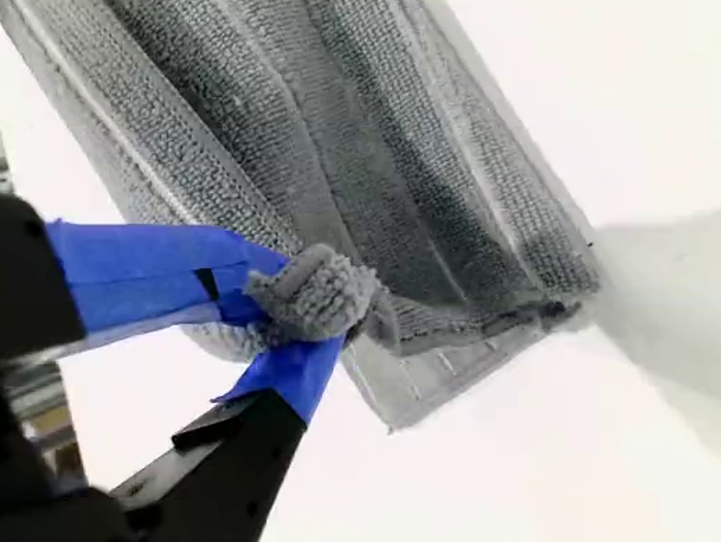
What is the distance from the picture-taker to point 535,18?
17.2cm

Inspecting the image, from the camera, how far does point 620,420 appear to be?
0.194 meters

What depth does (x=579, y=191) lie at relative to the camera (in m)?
0.178

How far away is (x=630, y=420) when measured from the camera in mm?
192

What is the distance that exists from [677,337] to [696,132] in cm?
5.7

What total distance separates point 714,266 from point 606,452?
0.071 metres

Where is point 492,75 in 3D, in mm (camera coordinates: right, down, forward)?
(39, -58, 184)

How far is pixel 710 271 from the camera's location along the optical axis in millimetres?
164

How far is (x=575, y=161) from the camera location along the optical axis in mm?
177

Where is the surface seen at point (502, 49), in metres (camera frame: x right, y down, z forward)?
(0.041, -0.065, 0.180)

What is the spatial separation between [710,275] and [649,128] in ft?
0.139

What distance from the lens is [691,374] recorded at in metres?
0.176

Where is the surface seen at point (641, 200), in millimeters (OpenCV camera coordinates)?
(77, -19, 170)

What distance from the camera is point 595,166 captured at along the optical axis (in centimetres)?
17.4

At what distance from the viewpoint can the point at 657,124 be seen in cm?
16.2

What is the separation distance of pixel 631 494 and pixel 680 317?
0.209 feet

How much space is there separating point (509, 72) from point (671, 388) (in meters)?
0.103
